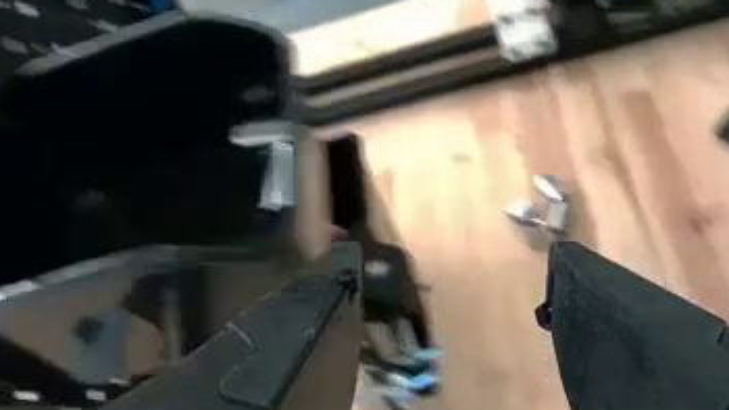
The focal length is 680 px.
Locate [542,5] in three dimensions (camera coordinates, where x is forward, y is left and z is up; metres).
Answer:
(0.713, -0.195, 0.219)

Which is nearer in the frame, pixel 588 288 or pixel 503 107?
pixel 588 288

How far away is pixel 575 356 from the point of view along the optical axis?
0.09m

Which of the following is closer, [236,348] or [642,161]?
[236,348]

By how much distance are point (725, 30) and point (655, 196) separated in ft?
0.68

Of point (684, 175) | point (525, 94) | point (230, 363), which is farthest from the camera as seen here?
point (525, 94)

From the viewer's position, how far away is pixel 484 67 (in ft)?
2.32

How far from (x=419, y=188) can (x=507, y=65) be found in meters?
0.16

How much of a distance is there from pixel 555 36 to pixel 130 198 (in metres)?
0.55

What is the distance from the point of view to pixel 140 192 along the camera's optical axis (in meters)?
0.26

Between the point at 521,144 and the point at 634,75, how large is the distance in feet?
0.43

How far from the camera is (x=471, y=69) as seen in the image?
28.01 inches

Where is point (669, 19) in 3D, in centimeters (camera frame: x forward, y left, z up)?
(64.6, -30.6, 18.6)

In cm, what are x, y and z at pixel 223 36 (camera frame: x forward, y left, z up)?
(22.1, 4.6, 5.6)

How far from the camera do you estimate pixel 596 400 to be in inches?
3.43

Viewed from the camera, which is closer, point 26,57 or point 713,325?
point 713,325

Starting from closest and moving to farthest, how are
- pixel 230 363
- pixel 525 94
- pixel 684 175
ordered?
pixel 230 363 → pixel 684 175 → pixel 525 94

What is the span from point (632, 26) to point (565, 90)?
95 millimetres

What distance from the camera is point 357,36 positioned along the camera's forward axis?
0.82m

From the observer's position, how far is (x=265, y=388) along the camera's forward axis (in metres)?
0.06

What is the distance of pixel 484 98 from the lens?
27.58 inches

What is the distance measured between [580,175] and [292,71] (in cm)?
44.5

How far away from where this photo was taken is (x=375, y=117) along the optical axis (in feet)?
2.44
